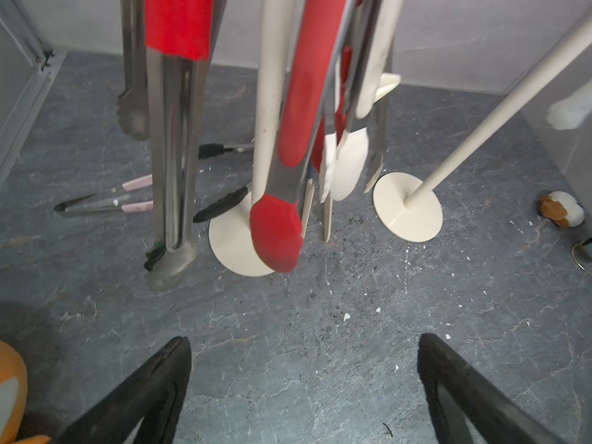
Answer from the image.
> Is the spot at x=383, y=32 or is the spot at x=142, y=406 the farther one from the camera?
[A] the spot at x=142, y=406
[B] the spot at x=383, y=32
B
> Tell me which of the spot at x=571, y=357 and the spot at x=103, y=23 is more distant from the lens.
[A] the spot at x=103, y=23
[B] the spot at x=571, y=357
A
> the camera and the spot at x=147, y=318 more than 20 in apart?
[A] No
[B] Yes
A
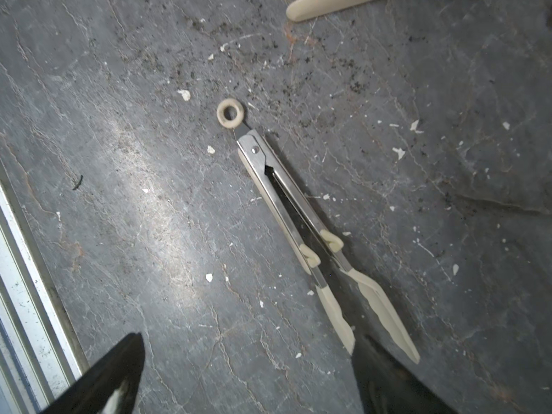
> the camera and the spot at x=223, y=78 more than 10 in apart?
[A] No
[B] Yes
A
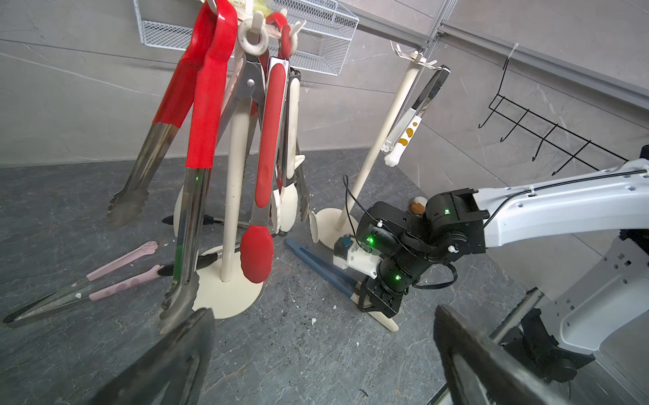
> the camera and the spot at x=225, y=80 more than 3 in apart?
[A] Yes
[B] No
A
